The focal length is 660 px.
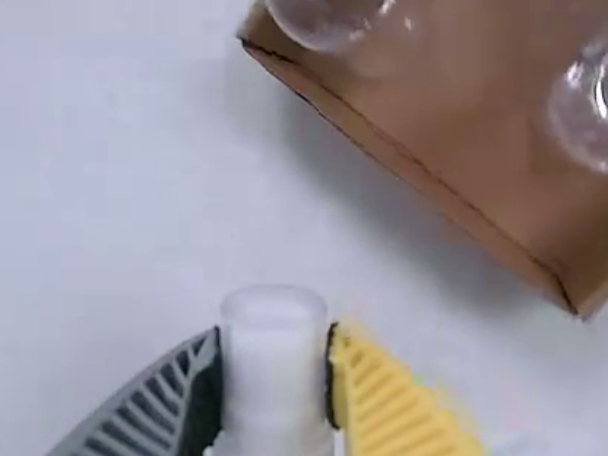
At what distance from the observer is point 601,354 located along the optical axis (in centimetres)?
25.7

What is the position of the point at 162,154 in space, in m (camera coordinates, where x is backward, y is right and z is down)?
(-0.282, -0.060, -0.031)

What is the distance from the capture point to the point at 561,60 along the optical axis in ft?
0.81

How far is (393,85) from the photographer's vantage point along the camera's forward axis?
0.26 meters

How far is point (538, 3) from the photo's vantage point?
24.4 centimetres

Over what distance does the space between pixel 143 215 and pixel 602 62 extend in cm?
19.0

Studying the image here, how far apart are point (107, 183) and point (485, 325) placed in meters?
0.17

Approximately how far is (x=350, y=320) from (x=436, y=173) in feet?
0.23

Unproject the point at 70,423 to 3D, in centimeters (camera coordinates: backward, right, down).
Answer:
(-31.2, -11.1, 9.3)

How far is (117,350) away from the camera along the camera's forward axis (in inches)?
11.85

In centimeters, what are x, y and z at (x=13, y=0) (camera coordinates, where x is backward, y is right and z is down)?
(-28.5, -12.5, -9.8)

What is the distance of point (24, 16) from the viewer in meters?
0.28

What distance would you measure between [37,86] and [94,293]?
0.309ft

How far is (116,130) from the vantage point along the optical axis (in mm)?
285

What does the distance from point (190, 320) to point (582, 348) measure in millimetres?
160

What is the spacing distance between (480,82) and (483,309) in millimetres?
87

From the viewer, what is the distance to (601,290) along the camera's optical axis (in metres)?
0.21

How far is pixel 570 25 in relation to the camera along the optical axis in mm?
243
